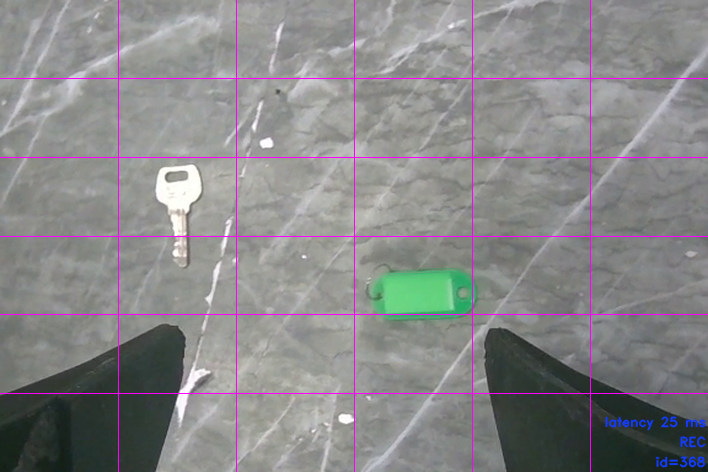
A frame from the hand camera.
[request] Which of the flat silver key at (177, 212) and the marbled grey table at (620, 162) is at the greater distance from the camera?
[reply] The flat silver key.
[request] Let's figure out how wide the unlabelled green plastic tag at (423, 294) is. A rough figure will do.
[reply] 2 centimeters.
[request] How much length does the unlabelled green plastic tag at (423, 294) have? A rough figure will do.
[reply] 5 centimeters.
